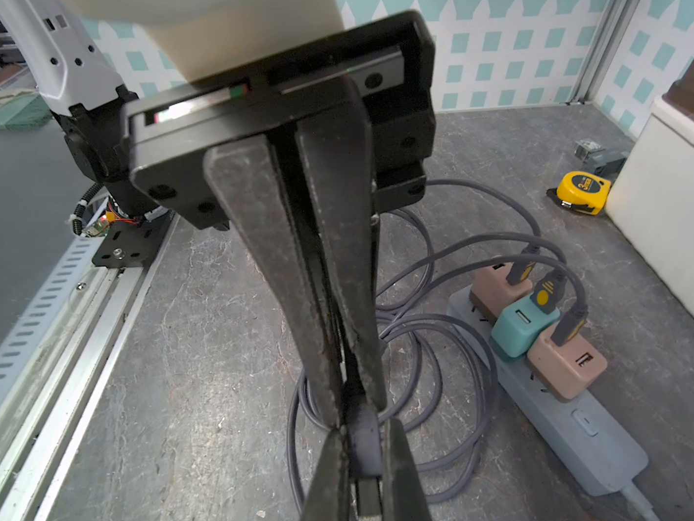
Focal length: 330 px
(1) Estimate how far the stiff plug @ [363, 456] sits to the left or right of the gripper tips.
Solution: Probably 1mm right.
